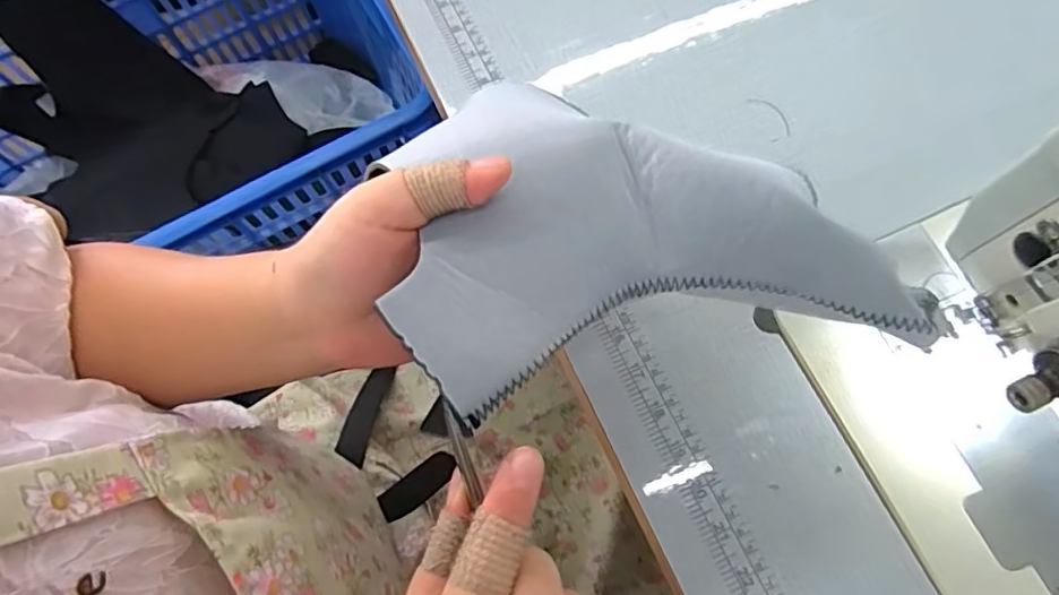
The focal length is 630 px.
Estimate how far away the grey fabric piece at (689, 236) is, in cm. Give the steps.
Edges: (393, 332), (875, 246)
True span ≈ 19.4 cm
Apparent span = sqrt((875 - 393)^2 + (332 - 246)^2) = 490 px
Depth = focal length * true span / apparent span = 630 * 19.4 / 490 = 24.9 cm
